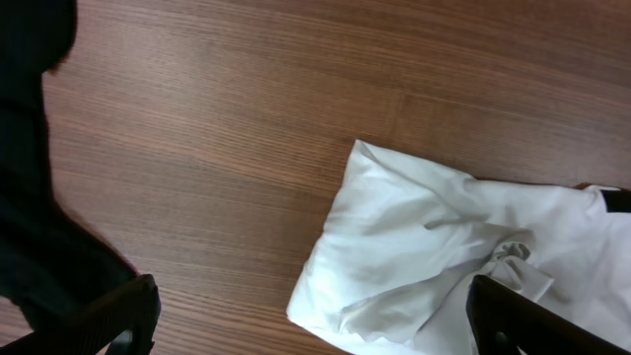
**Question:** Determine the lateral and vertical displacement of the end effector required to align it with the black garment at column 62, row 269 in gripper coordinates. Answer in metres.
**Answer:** 0.209 m left and 0.111 m down

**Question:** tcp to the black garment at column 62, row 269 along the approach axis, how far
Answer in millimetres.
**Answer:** 130 mm

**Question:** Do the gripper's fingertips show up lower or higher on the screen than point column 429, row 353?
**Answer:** higher

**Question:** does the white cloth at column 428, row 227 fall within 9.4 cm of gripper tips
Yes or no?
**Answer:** no

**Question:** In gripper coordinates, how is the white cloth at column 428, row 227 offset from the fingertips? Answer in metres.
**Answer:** 0.103 m right, 0.097 m down and 0.173 m forward

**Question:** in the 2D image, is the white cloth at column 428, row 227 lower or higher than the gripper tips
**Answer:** higher

